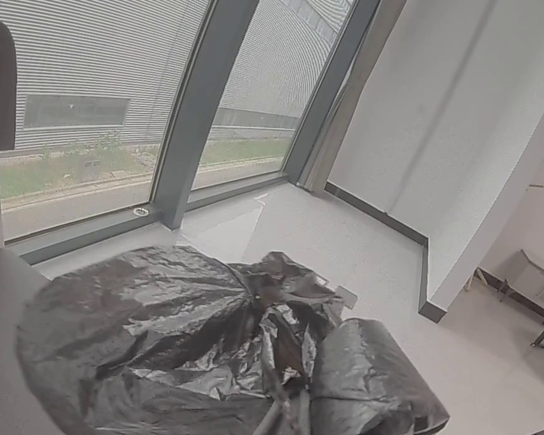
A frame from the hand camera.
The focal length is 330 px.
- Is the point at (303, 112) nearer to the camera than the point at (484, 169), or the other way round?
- The point at (484, 169)
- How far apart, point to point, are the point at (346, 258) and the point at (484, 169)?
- ~3.7 feet
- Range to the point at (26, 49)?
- ~2.3 feet
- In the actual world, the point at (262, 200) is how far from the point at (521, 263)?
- ~7.1 feet
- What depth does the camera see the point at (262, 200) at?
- ~7.5 feet
